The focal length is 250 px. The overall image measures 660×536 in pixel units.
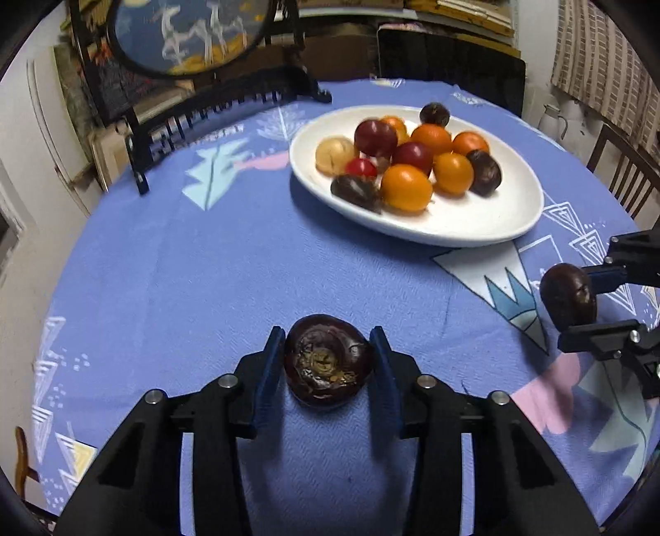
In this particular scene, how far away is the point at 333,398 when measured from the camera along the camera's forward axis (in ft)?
0.327

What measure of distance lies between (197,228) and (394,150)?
19.2 cm

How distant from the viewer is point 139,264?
193mm

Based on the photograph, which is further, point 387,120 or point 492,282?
point 387,120

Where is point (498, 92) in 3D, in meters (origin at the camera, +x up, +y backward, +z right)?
(1.189, -1.067, 1.143)

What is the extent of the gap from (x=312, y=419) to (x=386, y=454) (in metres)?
0.042

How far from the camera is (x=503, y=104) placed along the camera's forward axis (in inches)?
42.50

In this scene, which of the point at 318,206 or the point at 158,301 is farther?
the point at 318,206

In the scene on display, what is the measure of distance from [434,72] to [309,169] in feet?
8.012

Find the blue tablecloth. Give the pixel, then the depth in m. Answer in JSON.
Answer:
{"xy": [185, 268], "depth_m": 0.184}

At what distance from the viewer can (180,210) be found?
0.780 feet

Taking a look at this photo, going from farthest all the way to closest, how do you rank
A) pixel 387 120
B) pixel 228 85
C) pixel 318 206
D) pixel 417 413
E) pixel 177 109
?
pixel 228 85 > pixel 177 109 > pixel 387 120 > pixel 318 206 > pixel 417 413

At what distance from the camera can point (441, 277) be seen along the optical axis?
0.160 m

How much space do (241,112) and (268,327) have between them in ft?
1.420

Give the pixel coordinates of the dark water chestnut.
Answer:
(327, 366)

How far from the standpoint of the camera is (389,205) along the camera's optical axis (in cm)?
19.3

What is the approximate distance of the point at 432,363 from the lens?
0.126 meters

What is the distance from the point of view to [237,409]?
68mm

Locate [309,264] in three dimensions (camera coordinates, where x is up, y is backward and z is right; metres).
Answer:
(0.005, -0.175, -0.012)
